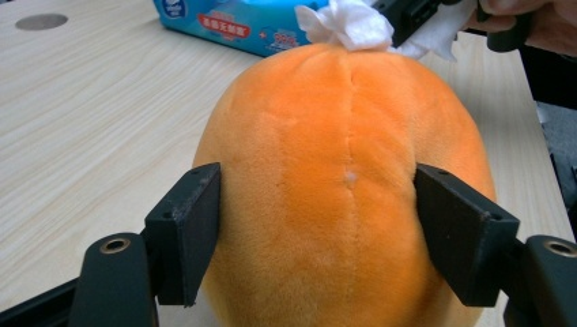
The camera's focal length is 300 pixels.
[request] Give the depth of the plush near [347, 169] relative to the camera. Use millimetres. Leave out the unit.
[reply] 80
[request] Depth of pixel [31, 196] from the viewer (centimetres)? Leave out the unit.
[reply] 17.2
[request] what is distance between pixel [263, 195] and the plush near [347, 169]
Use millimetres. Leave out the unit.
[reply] 24
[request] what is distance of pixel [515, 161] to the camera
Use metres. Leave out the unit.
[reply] 0.220
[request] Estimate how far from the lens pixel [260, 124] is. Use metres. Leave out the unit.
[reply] 0.089
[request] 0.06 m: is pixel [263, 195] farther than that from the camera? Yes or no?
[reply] Yes
